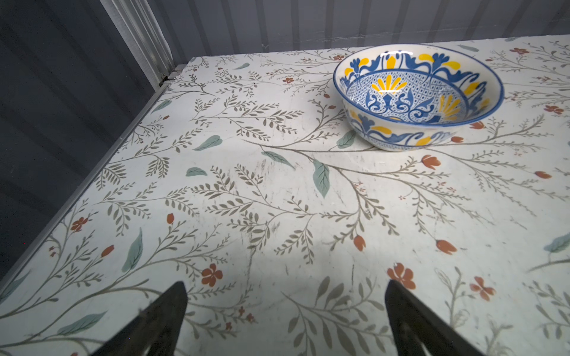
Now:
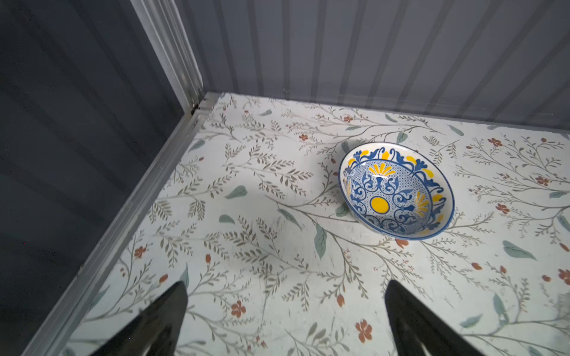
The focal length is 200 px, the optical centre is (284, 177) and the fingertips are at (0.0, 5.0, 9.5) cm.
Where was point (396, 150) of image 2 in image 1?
[404, 51]
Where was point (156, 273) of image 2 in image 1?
[98, 246]
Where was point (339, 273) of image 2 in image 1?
[352, 209]
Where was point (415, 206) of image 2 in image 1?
[441, 115]
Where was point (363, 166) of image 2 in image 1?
[364, 83]
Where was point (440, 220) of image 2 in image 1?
[485, 105]
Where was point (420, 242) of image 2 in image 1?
[456, 159]
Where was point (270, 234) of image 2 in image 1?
[253, 180]
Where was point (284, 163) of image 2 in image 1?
[267, 107]
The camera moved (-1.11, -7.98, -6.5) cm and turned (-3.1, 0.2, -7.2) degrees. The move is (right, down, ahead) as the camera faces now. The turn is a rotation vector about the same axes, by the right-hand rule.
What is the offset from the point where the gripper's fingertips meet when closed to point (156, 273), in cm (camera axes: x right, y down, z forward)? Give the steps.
Match in image 1: (98, 246)
Lens distortion: small
Without the rotation = (98, 246) rotated by (3.1, -0.2, 7.2) degrees = (93, 211)
Parallax in x = 93 - 156 = -63 px
Pixels from centre = 93 - 284 = -191 px
Depth = (focal length × move right - pixels from centre × move ahead) / parallax = (200 × (-1.11) - (-191) × (-6.5)) / (-63) = (-222 - 1241.5) / (-63) = -1463.5 / (-63) = 23.2 cm
Right of the camera ≈ -14.9 cm
Down from the camera ≈ 10.5 cm
Offset = (right, down, depth) - fingertips = (-14.9, 10.5, 23.2) - (0.0, 5.0, 9.5) = (-14.9, 5.5, 13.7) cm
Would the fingertips close on that exact spot? no
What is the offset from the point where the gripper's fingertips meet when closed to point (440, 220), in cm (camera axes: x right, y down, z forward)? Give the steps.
Match in image 1: (485, 105)
Lens distortion: small
Without the rotation = (485, 105) rotated by (3.1, -0.2, 7.2) degrees = (495, 119)
Parallax in y = 119 - 220 = -101 px
Pixels from centre = 119 - 177 = -58 px
Depth = (focal length × move down - pixels from centre × move ahead) / parallax = (200 × (-7.98) - (-58) × (-6.5)) / (-101) = (-1596 - 377) / (-101) = -1973 / (-101) = 19.5 cm
Right of the camera ≈ 15.2 cm
Down from the camera ≈ 3.9 cm
Offset = (right, down, depth) - fingertips = (15.2, 3.9, 19.5) - (0.0, 5.0, 9.5) = (15.2, -1.1, 10.0) cm
Would the fingertips close on that exact spot? no
